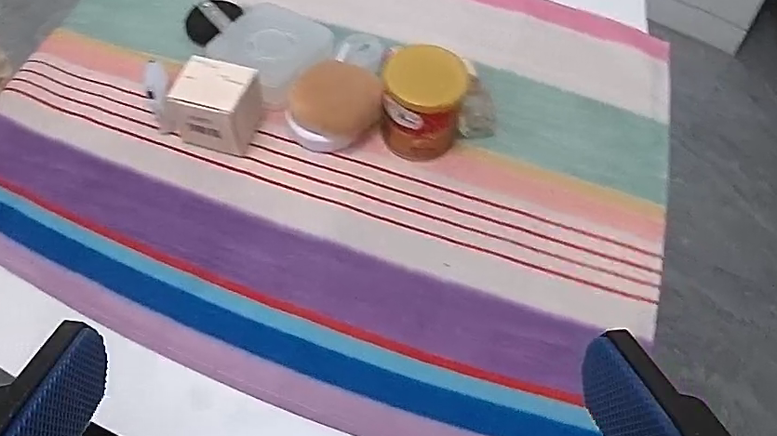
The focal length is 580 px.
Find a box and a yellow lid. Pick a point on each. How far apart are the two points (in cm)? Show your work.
Box: pixel (216, 106), depth ~ 37.3 cm
Yellow lid: pixel (422, 76), depth ~ 37.1 cm
Difference across the image ~ 13.7 cm
Depth difference = 37.3 - 37.1 = 0.2 cm
Distance = sqrt(difference across the image**2 + depth difference**2) = sqrt(13.7**2 + 0.2**2) = 13.7 cm
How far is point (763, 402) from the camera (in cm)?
68.8
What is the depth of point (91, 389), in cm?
9.9
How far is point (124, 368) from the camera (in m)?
0.320
